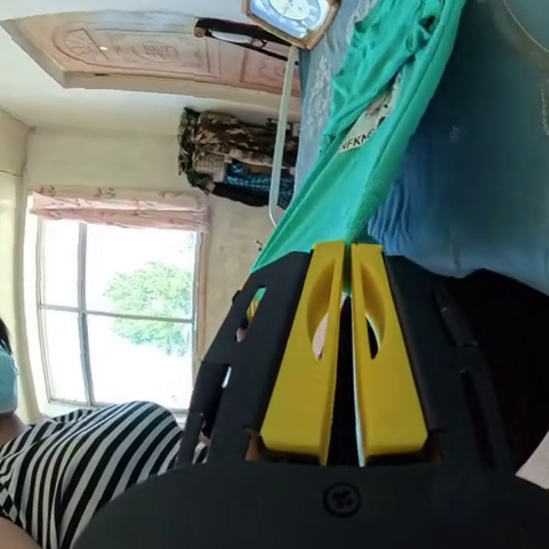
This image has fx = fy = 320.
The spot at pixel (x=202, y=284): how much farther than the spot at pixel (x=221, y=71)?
1.73 m.
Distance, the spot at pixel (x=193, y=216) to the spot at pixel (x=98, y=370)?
2.52 m.
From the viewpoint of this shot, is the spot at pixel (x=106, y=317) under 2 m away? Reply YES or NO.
NO.
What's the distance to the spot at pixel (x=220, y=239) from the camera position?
3.77 m.
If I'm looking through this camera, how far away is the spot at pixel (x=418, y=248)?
0.46 m.
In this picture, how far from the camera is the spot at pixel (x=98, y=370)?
4.05 m.
